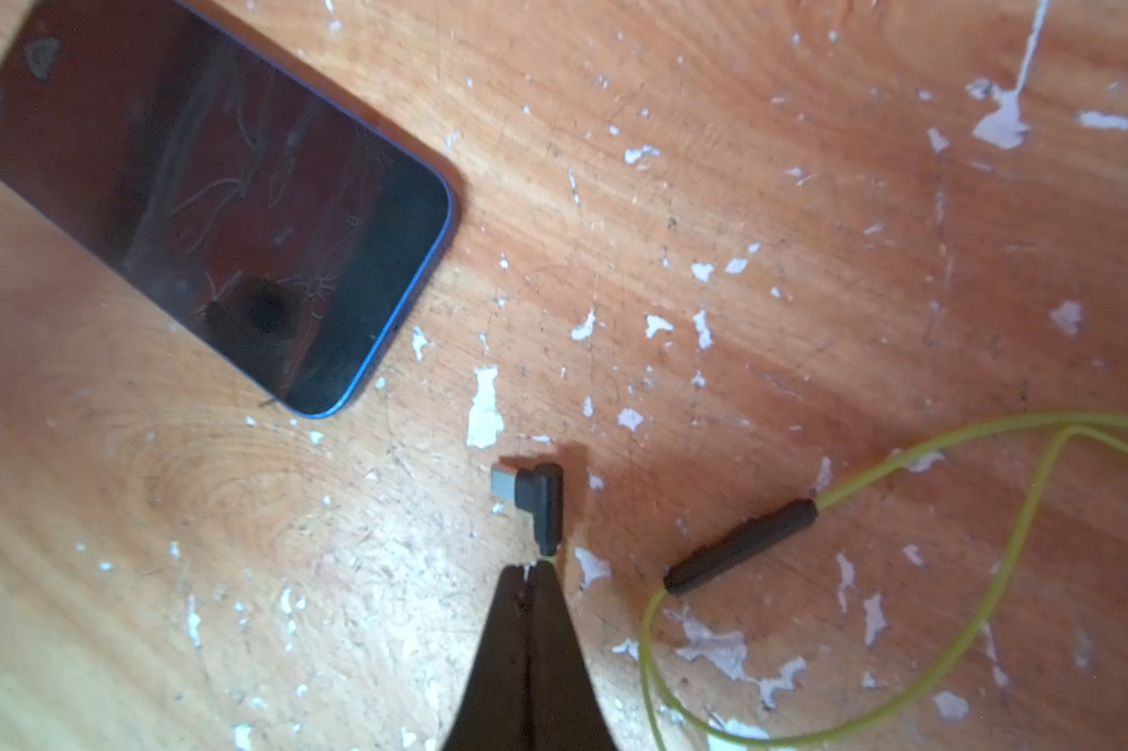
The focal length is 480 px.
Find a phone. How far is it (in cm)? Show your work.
Position in the image: (241, 198)
Edges: (135, 286), (279, 68)
Span in pixels = sqrt((279 - 135)**2 + (286 - 68)**2) = 261 px
Physical span ~ 7.3 cm
Depth = focal length * physical span / span in pixels = 480 * 7.3 / 261 = 13.4 cm
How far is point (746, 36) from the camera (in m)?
0.123
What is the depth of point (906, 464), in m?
0.110
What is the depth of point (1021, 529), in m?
0.106
